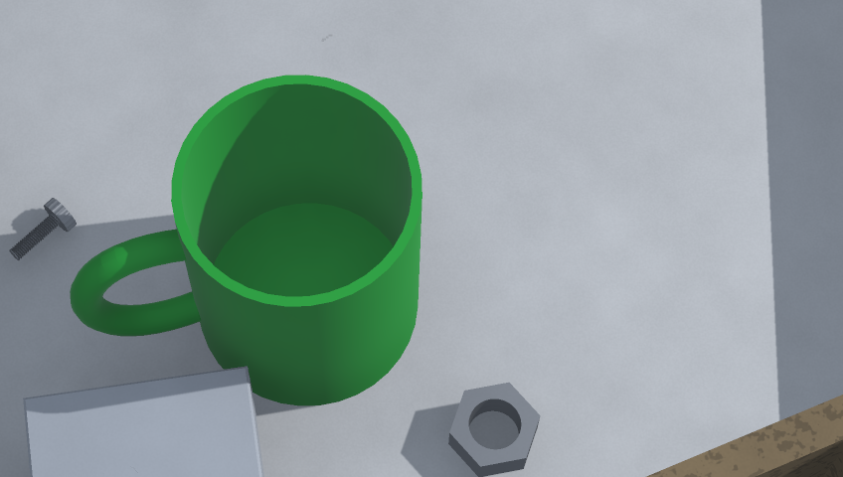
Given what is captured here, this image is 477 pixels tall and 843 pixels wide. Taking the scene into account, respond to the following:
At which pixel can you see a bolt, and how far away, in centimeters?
(45,228), 72.0 centimeters

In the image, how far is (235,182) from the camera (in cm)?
68.9

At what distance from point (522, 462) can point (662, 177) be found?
11.5 cm

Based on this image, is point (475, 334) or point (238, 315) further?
point (475, 334)

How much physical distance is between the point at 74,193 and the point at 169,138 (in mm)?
37

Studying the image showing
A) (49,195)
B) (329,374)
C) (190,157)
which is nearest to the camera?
(190,157)

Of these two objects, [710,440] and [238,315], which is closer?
[238,315]

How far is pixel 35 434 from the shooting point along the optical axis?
2.179ft

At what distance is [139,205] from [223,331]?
0.09 m

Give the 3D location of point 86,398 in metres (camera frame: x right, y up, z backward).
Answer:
(-0.103, -0.050, -0.669)

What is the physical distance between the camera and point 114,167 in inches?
28.98

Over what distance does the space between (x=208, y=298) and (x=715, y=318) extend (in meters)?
0.18

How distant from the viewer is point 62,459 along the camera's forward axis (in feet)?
2.17

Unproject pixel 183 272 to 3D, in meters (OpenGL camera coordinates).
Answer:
(-0.079, -0.011, -0.723)

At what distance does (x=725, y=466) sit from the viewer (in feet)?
1.89

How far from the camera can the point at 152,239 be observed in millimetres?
635

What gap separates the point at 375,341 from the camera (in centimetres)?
66.9

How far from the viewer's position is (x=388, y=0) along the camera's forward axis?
76.1 cm
